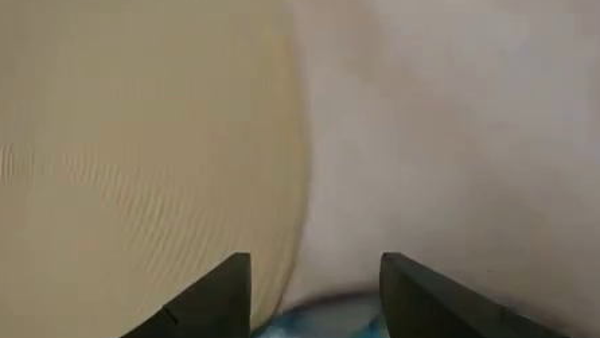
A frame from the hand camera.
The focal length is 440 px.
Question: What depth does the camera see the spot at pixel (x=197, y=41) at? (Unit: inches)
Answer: About 9.3 in from the camera.

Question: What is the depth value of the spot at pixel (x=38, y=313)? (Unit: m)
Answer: It's 0.264 m away.

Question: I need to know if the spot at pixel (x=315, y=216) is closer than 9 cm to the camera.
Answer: no

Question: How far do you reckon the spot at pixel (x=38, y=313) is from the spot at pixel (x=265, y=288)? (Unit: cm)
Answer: The distance is about 16.3 cm.

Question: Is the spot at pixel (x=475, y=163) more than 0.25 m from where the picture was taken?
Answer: no

